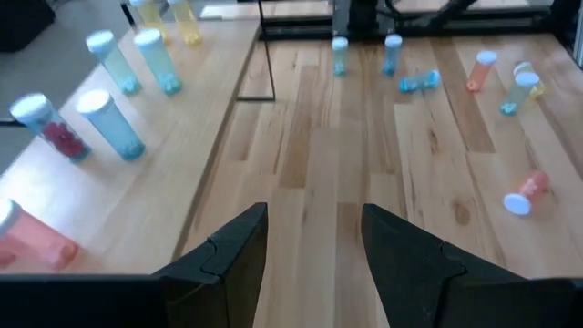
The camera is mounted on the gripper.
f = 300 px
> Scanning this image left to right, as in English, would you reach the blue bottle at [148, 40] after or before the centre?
before
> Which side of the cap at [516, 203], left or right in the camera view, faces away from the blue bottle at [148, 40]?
right
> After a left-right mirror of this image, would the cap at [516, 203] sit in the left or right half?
left
